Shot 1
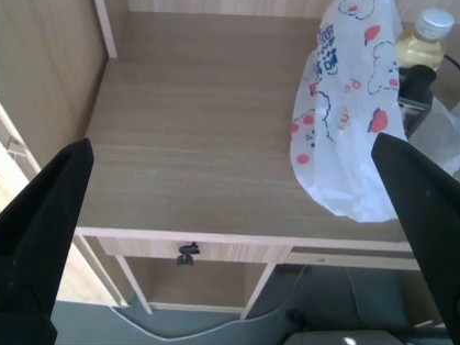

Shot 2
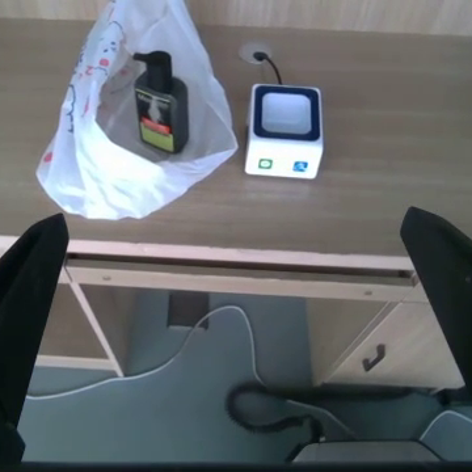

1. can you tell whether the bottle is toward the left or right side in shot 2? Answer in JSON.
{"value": "left"}
